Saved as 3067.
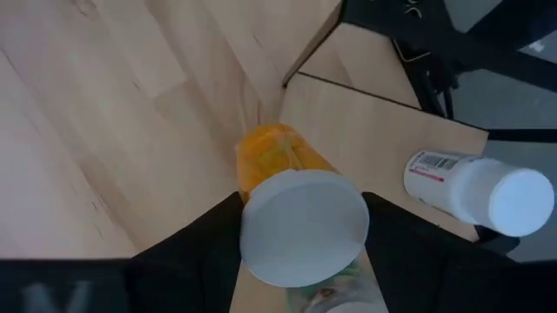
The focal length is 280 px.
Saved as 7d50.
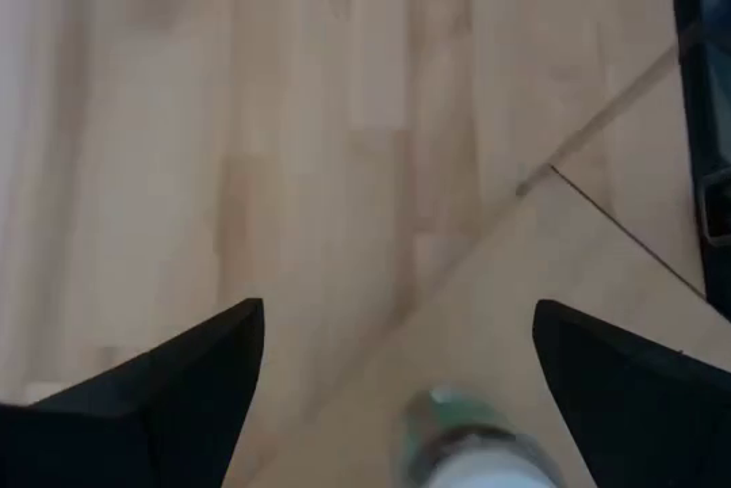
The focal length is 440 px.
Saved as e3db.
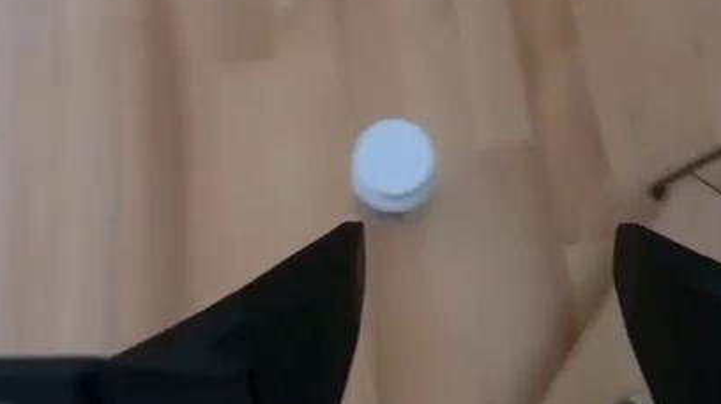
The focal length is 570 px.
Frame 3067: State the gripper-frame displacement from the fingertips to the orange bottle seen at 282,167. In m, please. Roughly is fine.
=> Left 0.01 m / up 0.02 m / back 0.00 m.
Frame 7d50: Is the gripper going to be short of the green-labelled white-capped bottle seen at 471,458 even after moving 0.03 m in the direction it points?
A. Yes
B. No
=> B.
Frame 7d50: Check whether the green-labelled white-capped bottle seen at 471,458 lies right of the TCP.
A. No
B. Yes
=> B.
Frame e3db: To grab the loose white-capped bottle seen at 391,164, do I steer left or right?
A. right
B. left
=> B.
